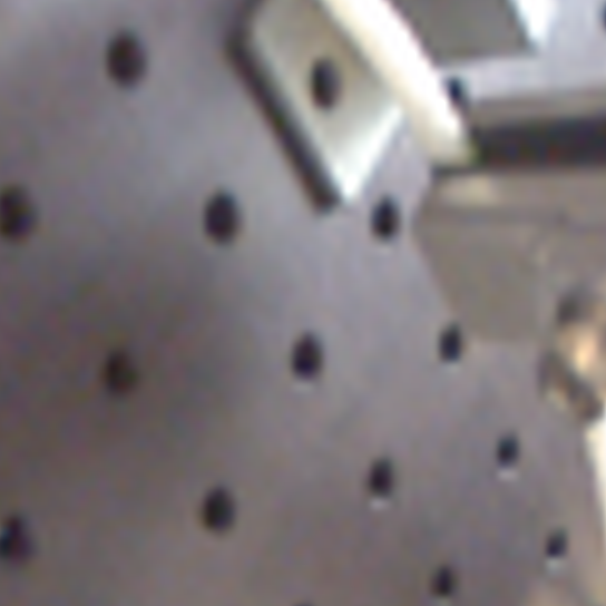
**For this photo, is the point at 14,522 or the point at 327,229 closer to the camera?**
point at 14,522

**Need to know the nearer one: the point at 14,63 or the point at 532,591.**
point at 14,63

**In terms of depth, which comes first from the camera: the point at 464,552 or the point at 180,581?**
point at 180,581

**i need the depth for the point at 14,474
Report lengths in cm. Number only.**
14.4

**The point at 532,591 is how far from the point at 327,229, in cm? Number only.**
8.4

